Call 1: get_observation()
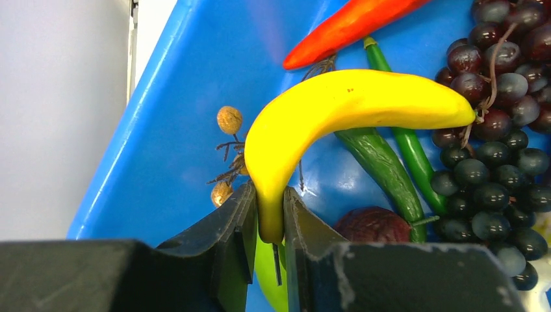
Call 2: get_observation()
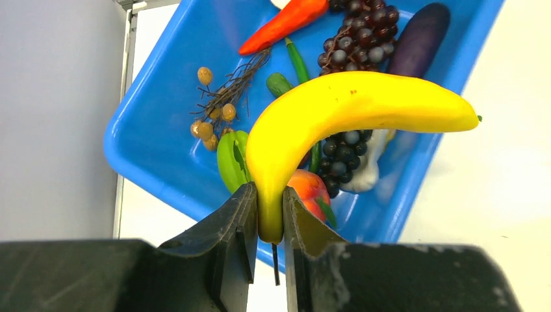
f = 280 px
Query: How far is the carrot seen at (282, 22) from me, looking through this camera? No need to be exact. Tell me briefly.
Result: Estimated at 39 cm.
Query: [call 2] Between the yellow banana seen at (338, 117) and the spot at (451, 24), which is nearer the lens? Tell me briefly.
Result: It's the yellow banana seen at (338, 117).
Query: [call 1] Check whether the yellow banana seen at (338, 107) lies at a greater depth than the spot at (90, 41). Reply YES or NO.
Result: NO.
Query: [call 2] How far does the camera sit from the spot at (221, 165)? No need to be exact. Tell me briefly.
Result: I'd estimate 36 cm.
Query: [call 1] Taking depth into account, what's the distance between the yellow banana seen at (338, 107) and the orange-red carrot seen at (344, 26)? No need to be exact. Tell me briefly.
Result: About 12 cm.
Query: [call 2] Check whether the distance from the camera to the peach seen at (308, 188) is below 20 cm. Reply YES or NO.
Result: NO.
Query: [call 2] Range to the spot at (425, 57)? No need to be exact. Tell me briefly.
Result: The depth is 33 cm.
